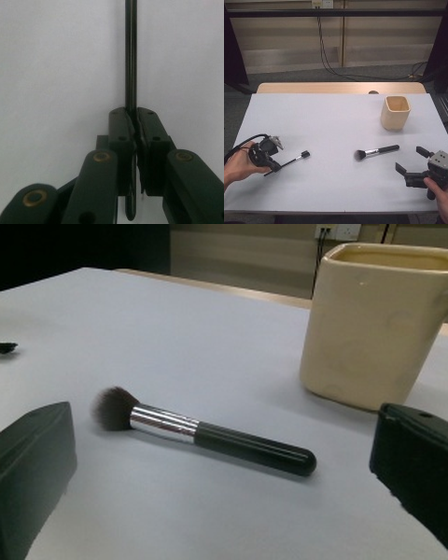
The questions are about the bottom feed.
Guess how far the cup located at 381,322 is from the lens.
about 19.8cm
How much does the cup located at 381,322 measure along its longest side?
about 13.1cm
